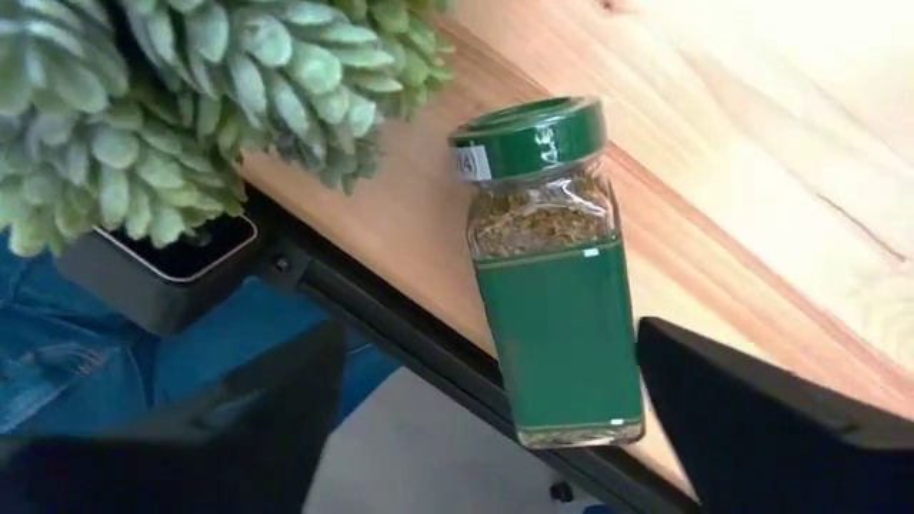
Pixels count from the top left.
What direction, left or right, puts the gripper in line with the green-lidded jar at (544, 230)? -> right
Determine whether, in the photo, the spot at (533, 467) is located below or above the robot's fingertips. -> below
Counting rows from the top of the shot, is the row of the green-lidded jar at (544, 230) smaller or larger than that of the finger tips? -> smaller
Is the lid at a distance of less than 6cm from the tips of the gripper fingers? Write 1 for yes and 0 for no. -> 1
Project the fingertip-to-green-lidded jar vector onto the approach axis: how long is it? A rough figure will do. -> about 2cm
